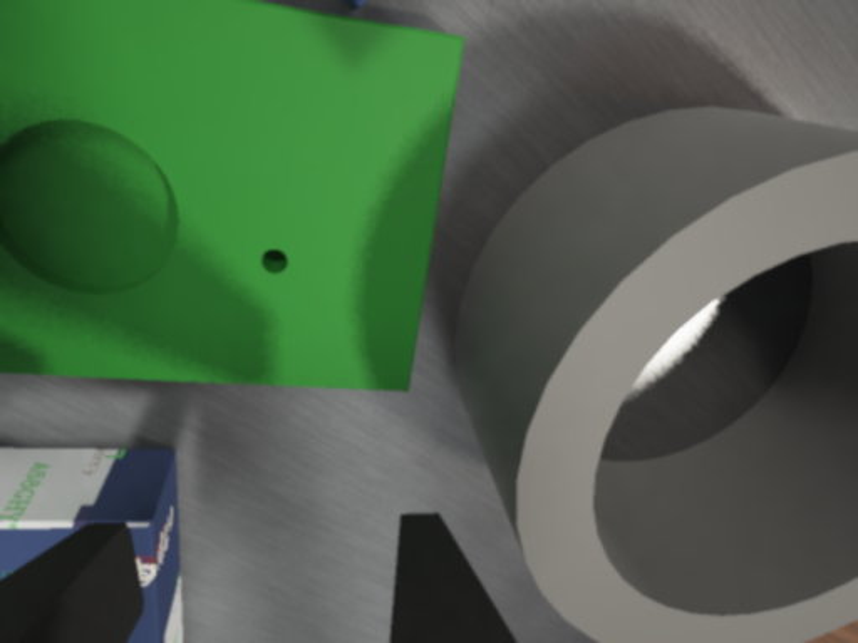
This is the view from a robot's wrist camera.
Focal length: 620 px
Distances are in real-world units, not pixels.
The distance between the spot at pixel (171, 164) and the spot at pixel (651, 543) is 122 mm.
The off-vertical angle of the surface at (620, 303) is 90°.
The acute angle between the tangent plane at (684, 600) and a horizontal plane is 90°.
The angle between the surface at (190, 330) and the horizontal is 0°.
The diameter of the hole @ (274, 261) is 5 mm.
